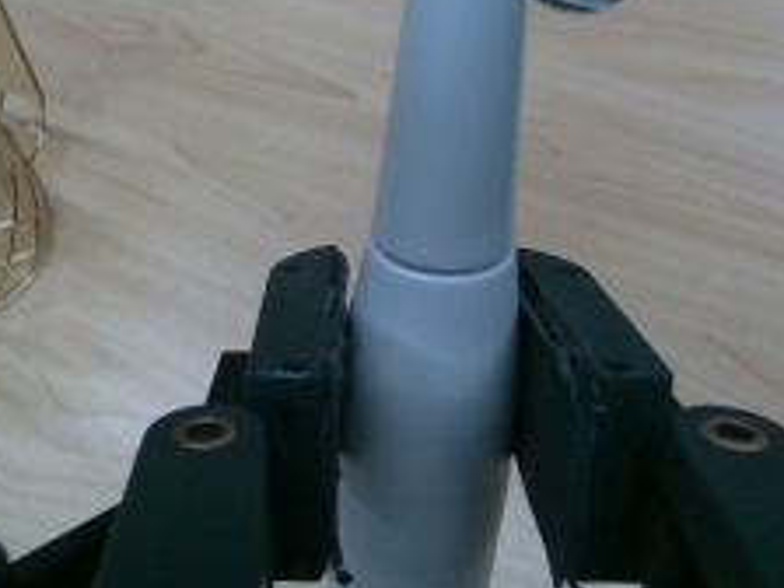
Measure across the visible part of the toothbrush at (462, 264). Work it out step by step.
Actual size ≈ 1.7 cm
Endpoints: (365, 257), (515, 268)
Size in the image = √((515 - 365)² + (268 - 257)²) = 150 px
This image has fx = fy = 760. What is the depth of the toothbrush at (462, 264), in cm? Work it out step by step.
Depth = focal length × actual size / size in the image = 760 × 1.7 / 150 = 8.6 cm
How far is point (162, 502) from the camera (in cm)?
6.1
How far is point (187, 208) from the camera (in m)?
0.288
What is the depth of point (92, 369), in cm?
25.8
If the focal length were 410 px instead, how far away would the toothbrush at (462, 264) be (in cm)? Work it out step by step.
Depth = focal length × actual size / size in the image = 410 × 1.7 / 150 = 4.6 cm
